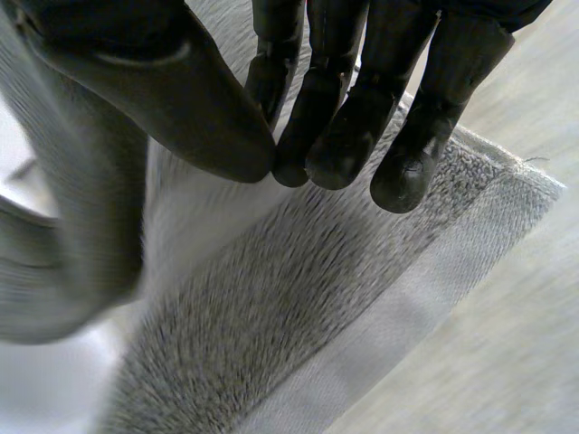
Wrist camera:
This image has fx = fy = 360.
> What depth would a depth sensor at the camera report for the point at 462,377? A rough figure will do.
18 inches
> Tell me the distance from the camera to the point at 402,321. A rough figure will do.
19 inches
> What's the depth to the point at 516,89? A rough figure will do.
22 inches
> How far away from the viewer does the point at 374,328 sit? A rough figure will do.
20 inches
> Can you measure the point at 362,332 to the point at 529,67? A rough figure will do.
19 inches
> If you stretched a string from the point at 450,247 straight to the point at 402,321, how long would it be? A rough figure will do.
5 inches
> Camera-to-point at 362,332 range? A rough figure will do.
20 inches
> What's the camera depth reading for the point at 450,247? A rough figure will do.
20 inches
